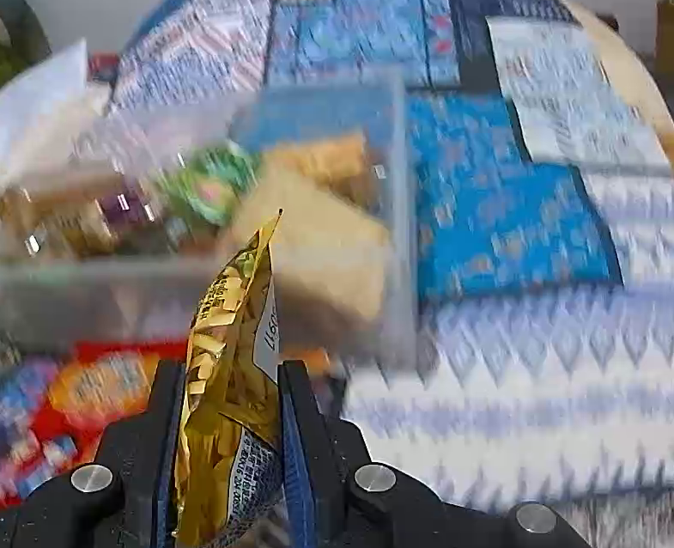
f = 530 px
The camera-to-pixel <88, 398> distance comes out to 22.4 centimeters.
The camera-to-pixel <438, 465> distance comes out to 20.7 centimeters.
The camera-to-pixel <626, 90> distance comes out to 43.2 centimeters.
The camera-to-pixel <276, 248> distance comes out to 22.4 centimeters.
